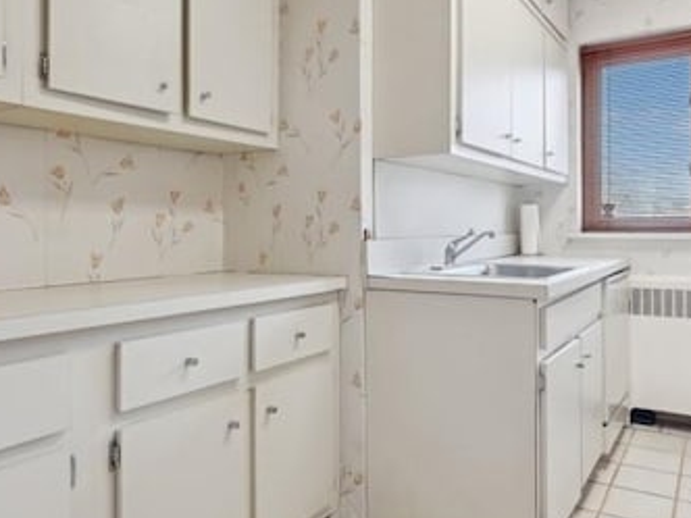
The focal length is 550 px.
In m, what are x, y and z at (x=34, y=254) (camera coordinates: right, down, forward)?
(-0.85, -0.02, 1.64)

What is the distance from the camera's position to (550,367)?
1577 mm

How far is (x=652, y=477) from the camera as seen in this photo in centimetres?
218

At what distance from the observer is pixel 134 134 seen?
174 cm

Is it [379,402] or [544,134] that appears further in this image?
[544,134]

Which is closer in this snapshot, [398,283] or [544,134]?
[398,283]

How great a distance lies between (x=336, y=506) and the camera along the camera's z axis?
6.31ft

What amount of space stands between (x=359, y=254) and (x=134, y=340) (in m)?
0.76

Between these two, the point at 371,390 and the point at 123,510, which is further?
the point at 371,390

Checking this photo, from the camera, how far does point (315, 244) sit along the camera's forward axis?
6.28 ft

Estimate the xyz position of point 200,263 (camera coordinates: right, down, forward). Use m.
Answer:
(-0.51, 0.01, 2.10)

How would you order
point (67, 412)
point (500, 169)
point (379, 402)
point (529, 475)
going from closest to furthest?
point (67, 412)
point (529, 475)
point (379, 402)
point (500, 169)

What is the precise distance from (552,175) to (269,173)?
1511 millimetres

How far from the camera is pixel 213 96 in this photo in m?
1.73

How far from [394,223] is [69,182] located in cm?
104

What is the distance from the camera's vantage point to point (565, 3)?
9.25ft

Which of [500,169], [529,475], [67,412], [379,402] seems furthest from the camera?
[500,169]

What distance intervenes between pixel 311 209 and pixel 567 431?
3.66 ft

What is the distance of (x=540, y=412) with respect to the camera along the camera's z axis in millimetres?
1548

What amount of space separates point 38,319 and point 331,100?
44.0 inches

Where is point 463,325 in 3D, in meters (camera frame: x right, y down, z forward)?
(0.37, 0.20, 1.65)

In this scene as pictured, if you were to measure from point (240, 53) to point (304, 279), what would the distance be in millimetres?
771

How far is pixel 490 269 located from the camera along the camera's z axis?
8.14 feet
